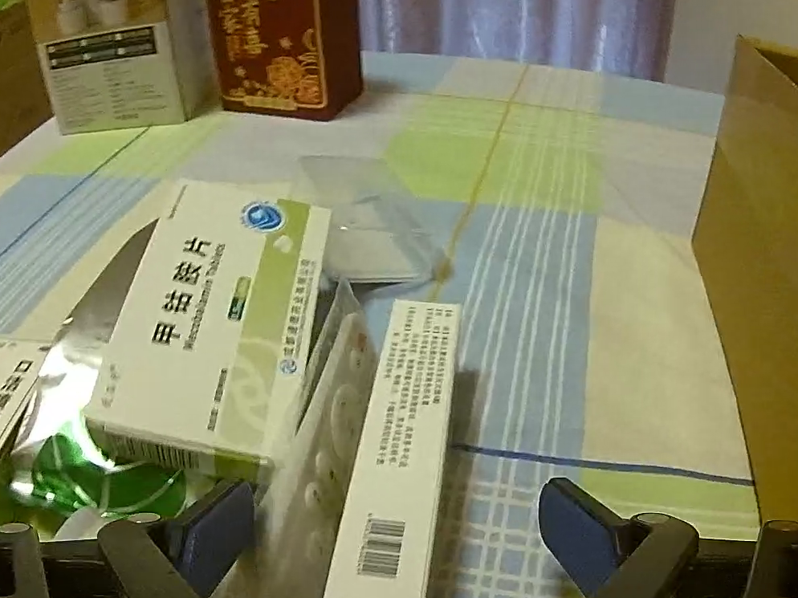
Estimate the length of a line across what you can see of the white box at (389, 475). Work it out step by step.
Real span ≈ 2.6 cm
Edge pixels: (353, 470), (440, 482)
Span in the image = √((440 − 353)² + (482 − 470)²) = 88 px
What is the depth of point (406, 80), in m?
0.505
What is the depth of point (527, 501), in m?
0.208
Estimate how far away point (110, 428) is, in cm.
18.0
